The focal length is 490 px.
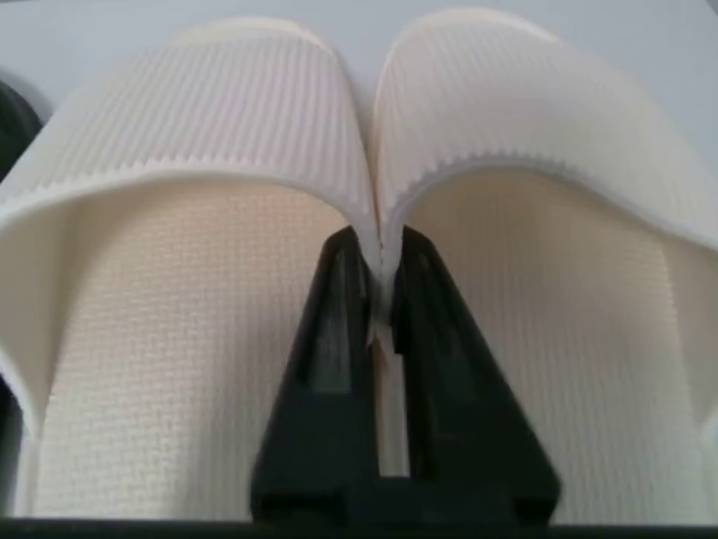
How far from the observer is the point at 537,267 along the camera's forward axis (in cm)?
15.9

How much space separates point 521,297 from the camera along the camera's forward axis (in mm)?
157

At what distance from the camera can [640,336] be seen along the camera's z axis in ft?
0.519

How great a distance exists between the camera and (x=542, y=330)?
15.5 centimetres

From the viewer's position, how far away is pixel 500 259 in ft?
0.520

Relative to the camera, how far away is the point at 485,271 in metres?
0.157

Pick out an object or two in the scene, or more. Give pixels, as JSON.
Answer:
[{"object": "white slippers", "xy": [211, 150]}]

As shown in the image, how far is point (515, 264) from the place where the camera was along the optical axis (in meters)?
0.159
